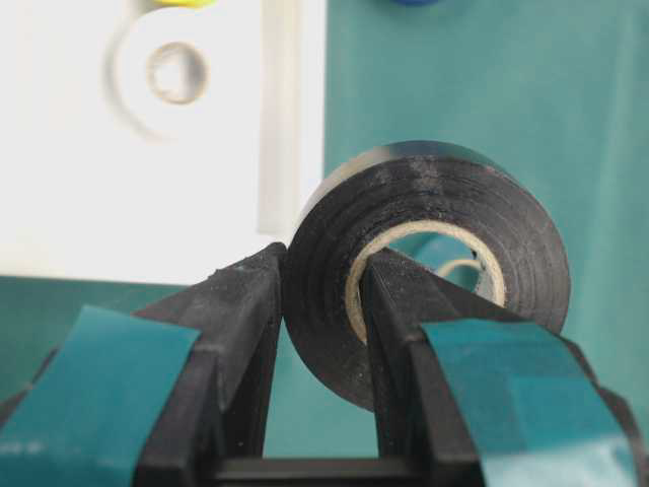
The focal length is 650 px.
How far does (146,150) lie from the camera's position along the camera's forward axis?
41.1cm

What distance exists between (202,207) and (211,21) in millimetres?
114

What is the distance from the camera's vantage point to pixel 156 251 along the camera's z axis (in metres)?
0.416

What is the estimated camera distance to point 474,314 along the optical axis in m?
0.105

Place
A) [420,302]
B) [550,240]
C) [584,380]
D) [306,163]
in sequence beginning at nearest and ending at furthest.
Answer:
1. [584,380]
2. [420,302]
3. [550,240]
4. [306,163]

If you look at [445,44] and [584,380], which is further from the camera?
[445,44]

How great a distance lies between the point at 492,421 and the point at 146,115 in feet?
1.150

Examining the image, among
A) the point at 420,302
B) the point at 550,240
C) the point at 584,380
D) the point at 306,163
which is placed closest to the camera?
the point at 584,380

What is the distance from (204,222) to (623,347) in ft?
0.929

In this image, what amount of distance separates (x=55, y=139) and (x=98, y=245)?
73 millimetres

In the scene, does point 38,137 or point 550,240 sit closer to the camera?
point 550,240

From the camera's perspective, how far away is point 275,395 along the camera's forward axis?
1.407 feet

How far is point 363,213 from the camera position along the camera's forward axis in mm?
142

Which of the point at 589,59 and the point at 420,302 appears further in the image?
the point at 589,59

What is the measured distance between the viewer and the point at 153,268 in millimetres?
390

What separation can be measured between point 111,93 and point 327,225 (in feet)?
1.007

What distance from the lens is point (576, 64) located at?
0.396m

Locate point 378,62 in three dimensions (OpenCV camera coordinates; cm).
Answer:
(4.0, -11.0, 40.1)

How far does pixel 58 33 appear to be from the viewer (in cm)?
40.3

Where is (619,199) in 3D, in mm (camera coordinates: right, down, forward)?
(192, -25, 406)

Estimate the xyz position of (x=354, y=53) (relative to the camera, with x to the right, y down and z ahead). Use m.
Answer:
(0.024, -0.115, 0.400)

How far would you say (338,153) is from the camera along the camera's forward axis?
40.8 centimetres

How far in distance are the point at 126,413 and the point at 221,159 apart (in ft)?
1.132
